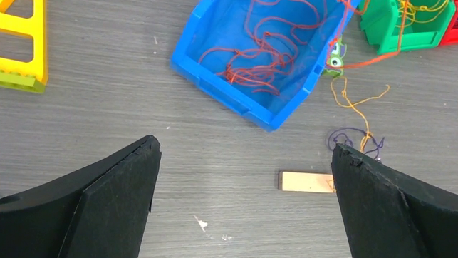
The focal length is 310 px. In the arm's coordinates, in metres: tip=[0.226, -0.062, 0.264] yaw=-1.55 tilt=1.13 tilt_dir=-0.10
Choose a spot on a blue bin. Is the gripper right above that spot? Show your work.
Blue bin: pixel (195, 65)
Where the gripper would land: (195, 170)
Offset right in the image ~ -0.011 m
Offset up in the image ~ 0.119 m
Image right, in the arm's axes = (cos(yaw), sin(yaw)) = (cos(-1.55), sin(-1.55)) = (0.021, -1.000)
Image up, in the arm's axes = (-sin(yaw), cos(yaw)) = (1.000, 0.021)
Move = offset right * image right + offset up * image up = -0.011 * (0.021, -1.000) + 0.119 * (1.000, 0.021) = (0.119, 0.013) m
Target = tip + move = (0.226, -0.062) + (0.119, 0.013) = (0.345, -0.049) m
Length of the move = sqrt(0.119**2 + 0.013**2) = 0.120 m
Lined up (within 0.02 m)? 0.120 >= 0.02, so no
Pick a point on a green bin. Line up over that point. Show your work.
Green bin: pixel (409, 38)
Where the gripper would land: (195, 170)
Offset right in the image ~ 0.318 m
Offset up in the image ~ 0.204 m
Image right, in the arm's axes = (cos(yaw), sin(yaw)) = (cos(-1.55), sin(-1.55)) = (0.021, -1.000)
Image up, in the arm's axes = (-sin(yaw), cos(yaw)) = (1.000, 0.021)
Move = offset right * image right + offset up * image up = 0.318 * (0.021, -1.000) + 0.204 * (1.000, 0.021) = (0.211, -0.314) m
Target = tip + move = (0.226, -0.062) + (0.211, -0.314) = (0.437, -0.376) m
Length of the move = sqrt(0.211**2 + (-0.314)**2) = 0.378 m
Lined up already (within 0.02 m)? 0.378 >= 0.02, so no
